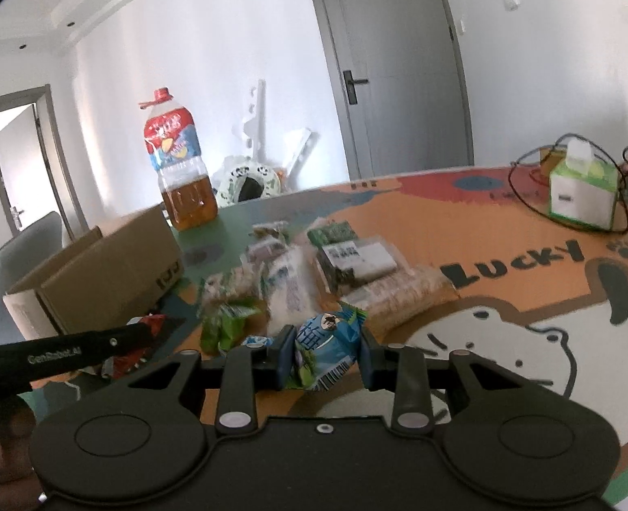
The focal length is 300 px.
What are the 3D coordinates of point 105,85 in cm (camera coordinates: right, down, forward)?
(-176.1, -142.2, 178.2)

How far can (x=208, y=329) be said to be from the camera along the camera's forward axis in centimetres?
22.9

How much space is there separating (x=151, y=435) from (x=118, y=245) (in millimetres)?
283

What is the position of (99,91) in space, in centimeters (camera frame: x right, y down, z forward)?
(-183.5, -139.5, 180.9)

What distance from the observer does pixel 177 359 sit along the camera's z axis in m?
0.084

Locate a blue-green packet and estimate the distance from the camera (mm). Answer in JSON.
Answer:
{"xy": [325, 350], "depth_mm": 120}

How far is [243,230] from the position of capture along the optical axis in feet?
1.596

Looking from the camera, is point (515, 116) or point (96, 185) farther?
point (96, 185)

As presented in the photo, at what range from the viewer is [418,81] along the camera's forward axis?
5.306 feet

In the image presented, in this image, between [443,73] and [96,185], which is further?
[96,185]

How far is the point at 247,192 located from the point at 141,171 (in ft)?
3.586

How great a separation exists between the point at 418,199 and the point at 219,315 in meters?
0.346

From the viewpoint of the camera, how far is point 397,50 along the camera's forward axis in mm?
1541

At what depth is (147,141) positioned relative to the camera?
19.55 inches

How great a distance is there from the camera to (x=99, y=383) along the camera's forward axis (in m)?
0.214

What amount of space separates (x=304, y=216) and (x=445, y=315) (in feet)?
1.029

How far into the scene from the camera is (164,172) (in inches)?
20.69
